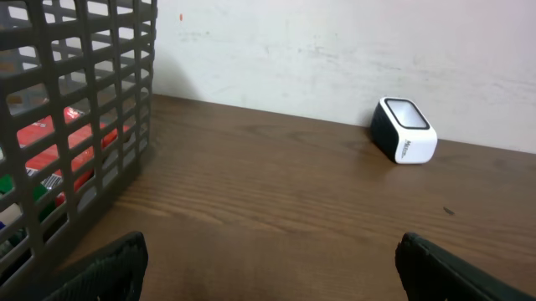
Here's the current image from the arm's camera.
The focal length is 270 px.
To line up with the barcode at column 53, row 180, the gripper must shift left.
The approach-axis offset between the TCP and the barcode at column 53, row 180 is 105 millimeters.
